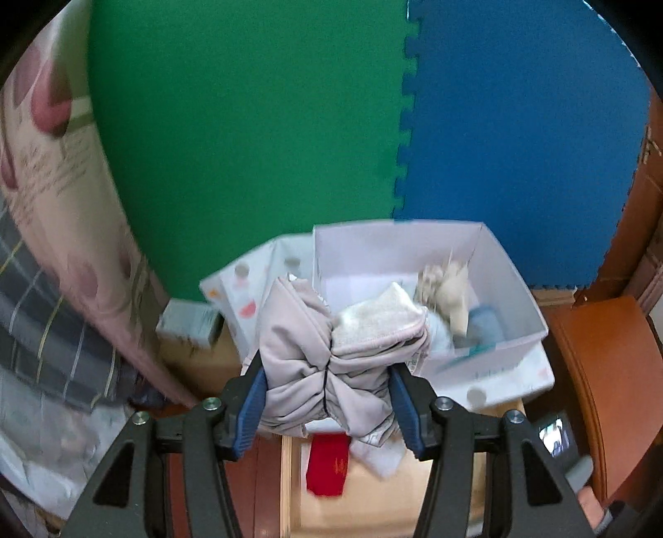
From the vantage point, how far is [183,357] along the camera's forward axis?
1.957 ft

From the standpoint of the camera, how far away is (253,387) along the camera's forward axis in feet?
0.29

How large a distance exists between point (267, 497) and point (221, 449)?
735mm

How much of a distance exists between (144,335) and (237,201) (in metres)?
0.35

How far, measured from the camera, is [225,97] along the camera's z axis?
0.34m

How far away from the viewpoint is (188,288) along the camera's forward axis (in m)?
0.67

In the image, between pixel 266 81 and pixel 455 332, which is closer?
pixel 455 332

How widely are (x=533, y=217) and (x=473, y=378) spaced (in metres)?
0.52

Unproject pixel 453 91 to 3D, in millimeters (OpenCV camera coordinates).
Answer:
(231, -355, 324)

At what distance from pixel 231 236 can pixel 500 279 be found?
22.07 inches

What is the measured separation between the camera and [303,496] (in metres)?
0.31

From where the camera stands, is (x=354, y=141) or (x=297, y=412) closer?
(x=297, y=412)

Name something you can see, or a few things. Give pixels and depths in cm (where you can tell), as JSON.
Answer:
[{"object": "patterned cloth", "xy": [62, 199]}, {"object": "white paper box", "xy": [510, 282], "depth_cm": 30.5}]

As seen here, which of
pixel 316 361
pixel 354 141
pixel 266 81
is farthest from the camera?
pixel 354 141

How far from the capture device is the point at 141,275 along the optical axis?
1.628 ft

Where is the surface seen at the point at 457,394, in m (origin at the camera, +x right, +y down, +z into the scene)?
(0.178, 0.150, 0.292)

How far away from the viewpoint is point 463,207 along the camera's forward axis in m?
0.51

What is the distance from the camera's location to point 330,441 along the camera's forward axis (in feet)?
1.15
